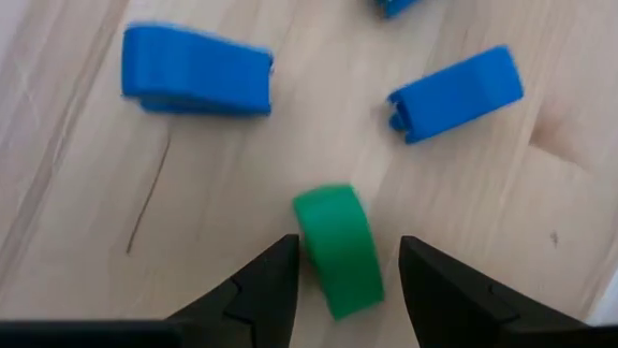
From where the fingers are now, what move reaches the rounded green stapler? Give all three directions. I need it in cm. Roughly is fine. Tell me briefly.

1 cm to the left, 1 cm up and 1 cm back, gripper frame.

